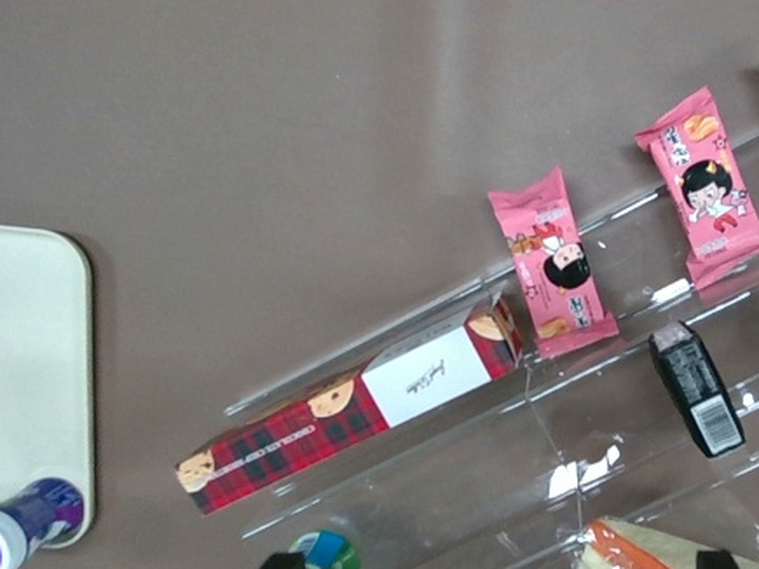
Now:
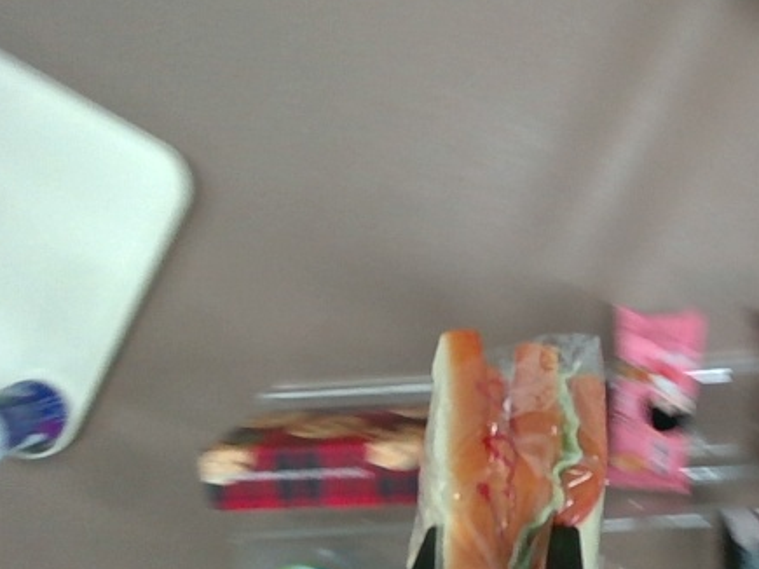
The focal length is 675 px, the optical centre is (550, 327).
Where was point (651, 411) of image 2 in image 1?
[557, 273]
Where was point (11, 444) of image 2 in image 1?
[32, 537]
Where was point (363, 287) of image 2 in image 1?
[273, 278]
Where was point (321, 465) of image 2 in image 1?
[275, 437]
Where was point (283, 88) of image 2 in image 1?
[125, 133]
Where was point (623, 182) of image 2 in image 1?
[455, 81]
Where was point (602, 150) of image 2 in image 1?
[424, 61]
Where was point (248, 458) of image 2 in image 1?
[212, 457]
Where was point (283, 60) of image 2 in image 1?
[113, 108]
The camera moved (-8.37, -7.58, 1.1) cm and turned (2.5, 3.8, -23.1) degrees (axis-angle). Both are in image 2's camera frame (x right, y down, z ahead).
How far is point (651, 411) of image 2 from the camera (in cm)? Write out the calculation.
In image 1: (557, 273)
Lens distortion: small
With the camera's turn undone = (557, 273) rotated by (-2.5, -3.8, 23.1) degrees = (528, 300)
Disparity in x = 528 - 651 = -123 px
Pixels from centre = 528 - 550 = -22 px
Depth = (focal length * move right - pixels from centre * move ahead) / disparity = (675 * (-8.37) - (-22) * 1.1) / (-123) = (-5649.75 - (-24.2)) / (-123) = -5625.55 / (-123) = 45.7 cm
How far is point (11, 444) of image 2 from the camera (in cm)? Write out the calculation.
In image 1: (32, 537)
Lens distortion: too large to triangulate
Depth ≈ 46.6 cm
